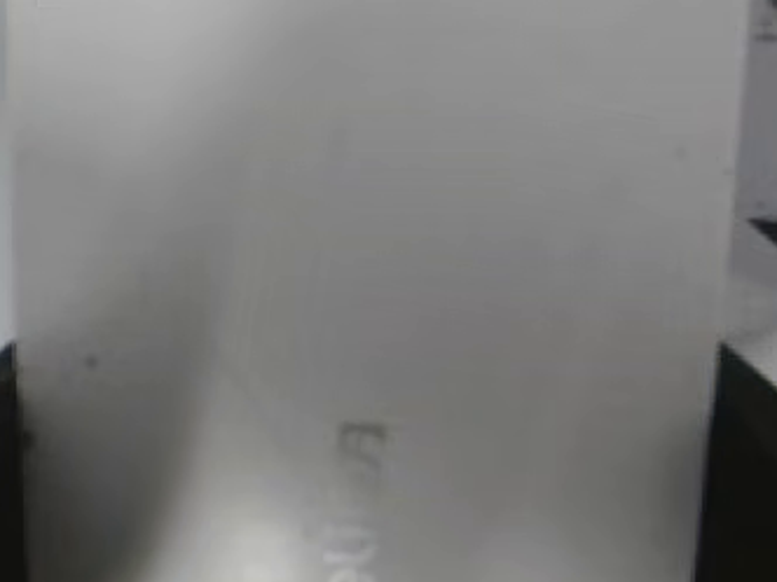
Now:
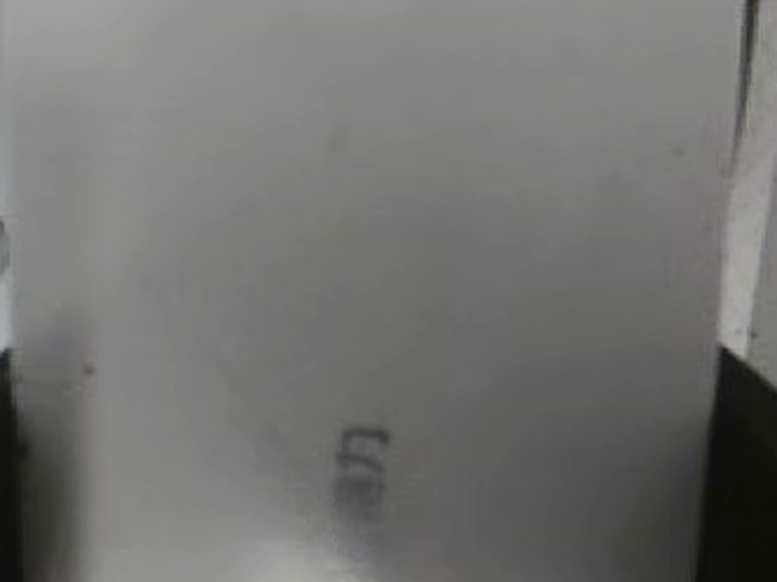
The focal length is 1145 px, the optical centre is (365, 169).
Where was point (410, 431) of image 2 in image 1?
moved
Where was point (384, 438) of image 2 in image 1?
moved
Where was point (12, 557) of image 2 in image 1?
on the gripper
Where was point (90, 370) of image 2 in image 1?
moved
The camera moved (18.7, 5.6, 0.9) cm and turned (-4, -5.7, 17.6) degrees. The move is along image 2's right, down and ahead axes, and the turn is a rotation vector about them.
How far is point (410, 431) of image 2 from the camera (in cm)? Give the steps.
Match in image 1: it moved, so can't triangulate
Estimated depth ≈ 9.8 cm
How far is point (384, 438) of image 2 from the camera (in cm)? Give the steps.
Match in image 1: it moved, so can't triangulate
Estimated depth ≈ 9.8 cm
